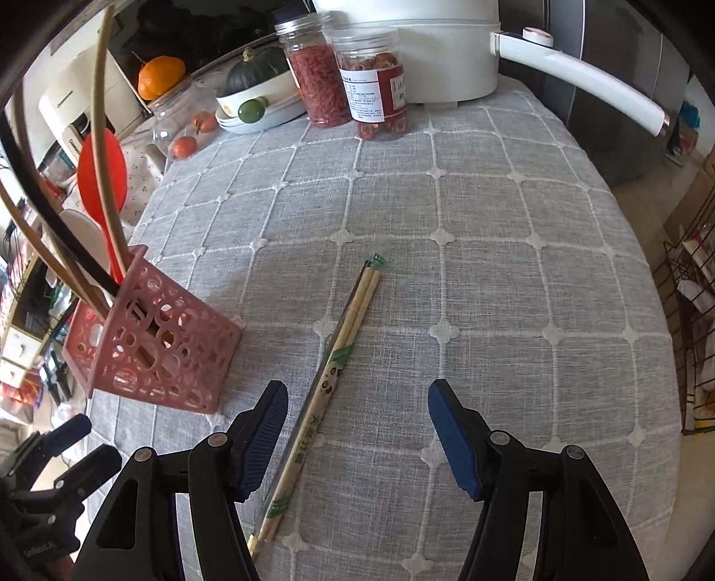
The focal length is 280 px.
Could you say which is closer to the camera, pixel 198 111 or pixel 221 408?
pixel 221 408

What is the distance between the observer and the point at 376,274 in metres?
0.177

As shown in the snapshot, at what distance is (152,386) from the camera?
4.33 inches

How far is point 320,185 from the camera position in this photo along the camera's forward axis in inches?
8.82

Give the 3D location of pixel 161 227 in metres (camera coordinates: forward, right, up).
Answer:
(0.262, -0.243, 0.107)

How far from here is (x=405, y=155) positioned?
22.0 cm

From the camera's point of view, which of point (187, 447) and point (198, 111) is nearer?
point (187, 447)

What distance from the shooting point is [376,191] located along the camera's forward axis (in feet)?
0.681

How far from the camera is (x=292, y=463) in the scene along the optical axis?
139 mm

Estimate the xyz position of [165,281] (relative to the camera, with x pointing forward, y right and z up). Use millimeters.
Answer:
(115, -99, 17)

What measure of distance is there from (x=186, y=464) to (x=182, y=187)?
366 mm

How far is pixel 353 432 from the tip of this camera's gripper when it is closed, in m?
0.032

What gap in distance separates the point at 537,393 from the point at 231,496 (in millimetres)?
154

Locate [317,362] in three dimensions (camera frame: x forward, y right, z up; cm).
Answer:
(16.4, -2.5, -2.9)

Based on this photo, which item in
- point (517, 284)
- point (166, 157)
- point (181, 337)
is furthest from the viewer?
point (166, 157)

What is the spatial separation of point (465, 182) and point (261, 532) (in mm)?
292

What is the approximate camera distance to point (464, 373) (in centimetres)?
14.3

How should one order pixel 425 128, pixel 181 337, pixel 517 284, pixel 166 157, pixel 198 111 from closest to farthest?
1. pixel 181 337
2. pixel 517 284
3. pixel 425 128
4. pixel 198 111
5. pixel 166 157

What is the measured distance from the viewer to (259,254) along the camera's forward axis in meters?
0.207

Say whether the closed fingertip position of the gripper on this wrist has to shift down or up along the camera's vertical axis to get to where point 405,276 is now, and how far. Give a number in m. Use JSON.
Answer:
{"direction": "up", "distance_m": 0.061}

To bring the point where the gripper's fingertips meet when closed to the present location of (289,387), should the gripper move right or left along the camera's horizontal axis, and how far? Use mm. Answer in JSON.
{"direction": "left", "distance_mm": 44}

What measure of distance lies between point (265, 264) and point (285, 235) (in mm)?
29

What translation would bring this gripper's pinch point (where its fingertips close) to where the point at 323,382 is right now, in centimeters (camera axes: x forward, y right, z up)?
(2.7, -2.2, -0.3)

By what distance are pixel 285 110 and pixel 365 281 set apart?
0.868ft

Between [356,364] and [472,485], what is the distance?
103 millimetres

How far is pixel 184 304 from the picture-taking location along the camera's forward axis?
130mm

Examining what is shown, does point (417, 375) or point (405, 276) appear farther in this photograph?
point (405, 276)
